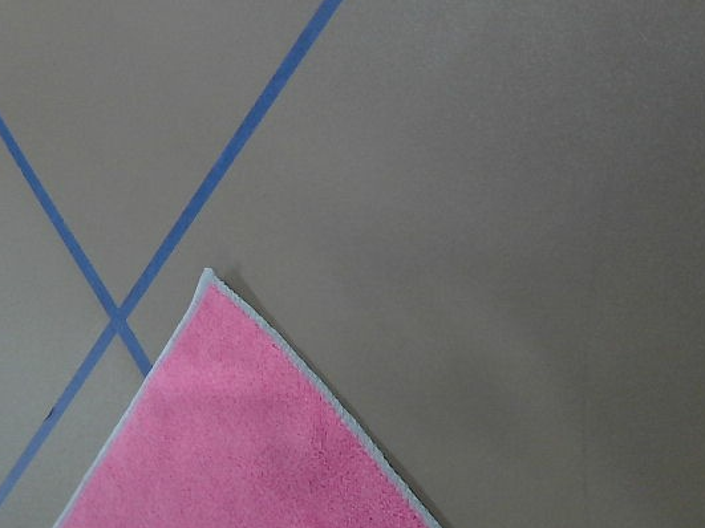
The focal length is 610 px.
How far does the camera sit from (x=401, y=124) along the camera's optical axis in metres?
0.282

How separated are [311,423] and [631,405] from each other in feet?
0.463

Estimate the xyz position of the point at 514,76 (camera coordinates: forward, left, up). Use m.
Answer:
(0.255, -0.067, 0.078)

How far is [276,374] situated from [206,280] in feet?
0.226

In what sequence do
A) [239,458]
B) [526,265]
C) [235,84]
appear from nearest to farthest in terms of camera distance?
[526,265] → [239,458] → [235,84]

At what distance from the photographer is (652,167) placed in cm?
22.5

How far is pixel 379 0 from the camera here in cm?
29.3

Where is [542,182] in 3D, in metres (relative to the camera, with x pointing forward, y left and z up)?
(0.246, -0.076, 0.033)

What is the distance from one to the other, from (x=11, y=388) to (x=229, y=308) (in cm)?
22.6

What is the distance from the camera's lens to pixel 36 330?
0.429 m

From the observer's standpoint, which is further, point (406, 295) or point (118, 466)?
point (118, 466)

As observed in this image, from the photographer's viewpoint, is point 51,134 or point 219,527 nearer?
point 219,527

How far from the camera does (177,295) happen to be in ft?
1.166

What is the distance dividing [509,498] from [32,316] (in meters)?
0.351

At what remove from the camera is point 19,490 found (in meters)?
0.430

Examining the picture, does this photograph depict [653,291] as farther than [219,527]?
No

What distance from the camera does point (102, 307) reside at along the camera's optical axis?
391 millimetres

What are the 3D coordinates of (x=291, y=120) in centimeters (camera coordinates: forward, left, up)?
(31.7, 3.2, 7.5)

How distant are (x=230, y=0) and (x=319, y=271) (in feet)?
0.552

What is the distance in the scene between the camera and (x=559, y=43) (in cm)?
24.6

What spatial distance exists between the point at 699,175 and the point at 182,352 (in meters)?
0.265

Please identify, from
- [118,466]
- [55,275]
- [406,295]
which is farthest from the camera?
[55,275]

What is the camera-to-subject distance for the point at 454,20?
27.1 cm
